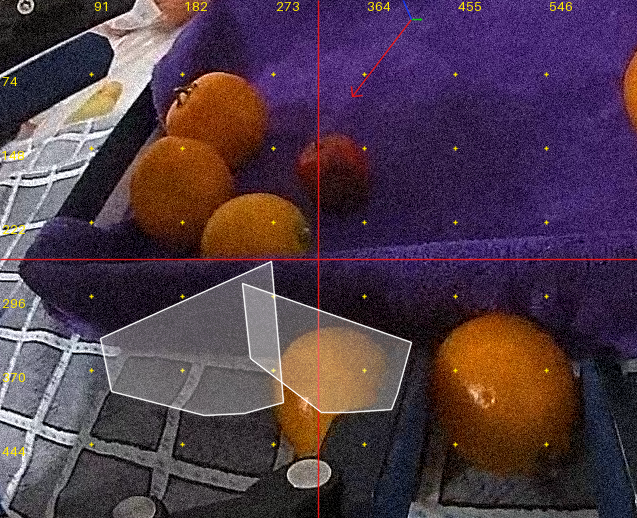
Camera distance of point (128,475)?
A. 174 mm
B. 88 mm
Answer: A. 174 mm
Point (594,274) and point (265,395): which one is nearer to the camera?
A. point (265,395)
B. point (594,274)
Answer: B. point (594,274)
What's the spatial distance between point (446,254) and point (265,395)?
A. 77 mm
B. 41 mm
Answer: A. 77 mm
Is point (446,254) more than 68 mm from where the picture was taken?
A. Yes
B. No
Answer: A. Yes
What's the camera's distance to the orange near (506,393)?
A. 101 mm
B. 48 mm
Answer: A. 101 mm
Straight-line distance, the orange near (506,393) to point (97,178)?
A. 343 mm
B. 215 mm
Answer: B. 215 mm
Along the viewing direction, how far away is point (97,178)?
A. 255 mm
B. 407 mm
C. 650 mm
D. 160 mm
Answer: A. 255 mm
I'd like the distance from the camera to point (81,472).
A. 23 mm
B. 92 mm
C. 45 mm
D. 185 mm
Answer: D. 185 mm
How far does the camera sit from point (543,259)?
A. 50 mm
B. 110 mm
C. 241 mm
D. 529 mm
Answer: B. 110 mm
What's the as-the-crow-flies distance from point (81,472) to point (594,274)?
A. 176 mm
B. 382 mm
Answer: A. 176 mm
